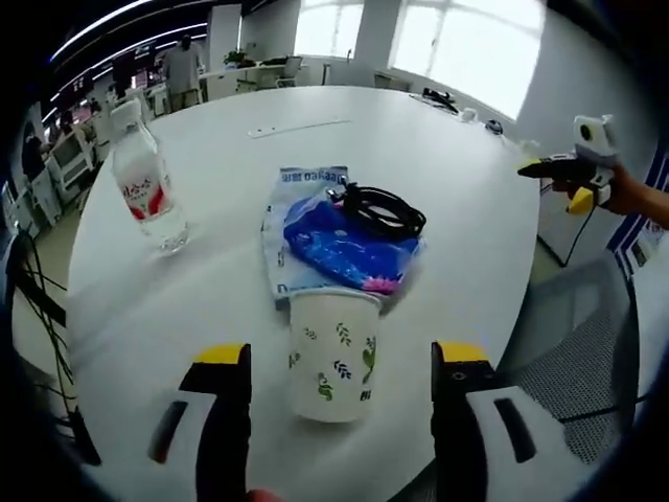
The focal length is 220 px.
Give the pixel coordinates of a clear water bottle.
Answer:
(148,184)

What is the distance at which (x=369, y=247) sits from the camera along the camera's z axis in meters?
0.228

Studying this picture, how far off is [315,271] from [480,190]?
1.393ft

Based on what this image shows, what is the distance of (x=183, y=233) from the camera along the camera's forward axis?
20.9 cm

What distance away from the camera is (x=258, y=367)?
6.13 inches

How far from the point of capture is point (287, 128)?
0.466 meters

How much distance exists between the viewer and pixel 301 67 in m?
2.407

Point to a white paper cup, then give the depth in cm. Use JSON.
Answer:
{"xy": [335, 356], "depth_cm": 11.5}

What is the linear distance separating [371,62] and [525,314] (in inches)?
124.65

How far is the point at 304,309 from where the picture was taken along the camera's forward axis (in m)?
0.132

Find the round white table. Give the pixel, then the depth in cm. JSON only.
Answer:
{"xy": [440, 146], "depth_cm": 55.0}

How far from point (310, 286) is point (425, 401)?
15.1 cm

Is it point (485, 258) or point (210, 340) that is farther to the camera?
point (485, 258)

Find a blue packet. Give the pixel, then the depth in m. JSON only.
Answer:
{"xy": [332, 243], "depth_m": 0.228}

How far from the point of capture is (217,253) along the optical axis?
22.1 cm

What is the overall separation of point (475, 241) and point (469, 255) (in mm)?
41

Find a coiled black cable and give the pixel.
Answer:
[383, 210]

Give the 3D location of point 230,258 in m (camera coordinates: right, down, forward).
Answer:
(-0.119, 0.011, 0.219)

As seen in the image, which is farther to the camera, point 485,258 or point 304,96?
point 304,96

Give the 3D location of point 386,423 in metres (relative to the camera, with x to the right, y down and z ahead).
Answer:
(0.037, 0.144, 0.139)

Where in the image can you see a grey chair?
(585, 344)

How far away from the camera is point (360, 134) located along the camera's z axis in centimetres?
48.9

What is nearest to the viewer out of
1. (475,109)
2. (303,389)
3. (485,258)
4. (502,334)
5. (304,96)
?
(303,389)
